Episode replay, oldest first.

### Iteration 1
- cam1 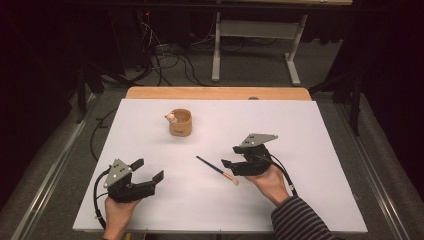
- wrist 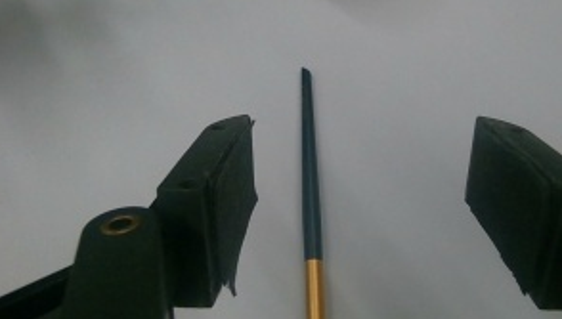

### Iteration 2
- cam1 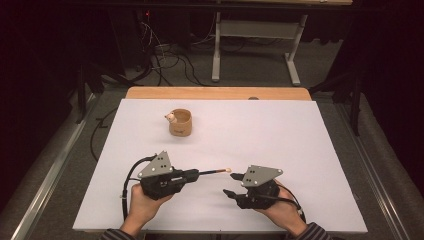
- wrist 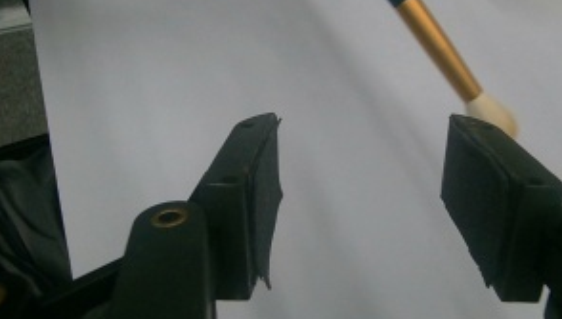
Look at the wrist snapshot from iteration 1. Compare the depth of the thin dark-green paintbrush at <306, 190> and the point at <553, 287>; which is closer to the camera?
The point at <553, 287>.

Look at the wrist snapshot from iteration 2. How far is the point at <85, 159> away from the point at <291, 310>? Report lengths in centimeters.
About 11.8 centimeters.

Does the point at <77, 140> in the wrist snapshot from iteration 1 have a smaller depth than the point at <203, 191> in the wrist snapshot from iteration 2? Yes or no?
No.

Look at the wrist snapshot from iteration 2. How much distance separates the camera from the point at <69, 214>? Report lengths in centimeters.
About 19.1 centimeters.

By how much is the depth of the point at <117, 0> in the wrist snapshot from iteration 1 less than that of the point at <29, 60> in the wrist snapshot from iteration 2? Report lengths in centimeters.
79.4 centimeters.

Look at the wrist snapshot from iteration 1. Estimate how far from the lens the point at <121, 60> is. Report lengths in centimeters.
About 25.7 centimeters.

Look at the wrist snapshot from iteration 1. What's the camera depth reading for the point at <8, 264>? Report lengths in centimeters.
About 19.9 centimeters.

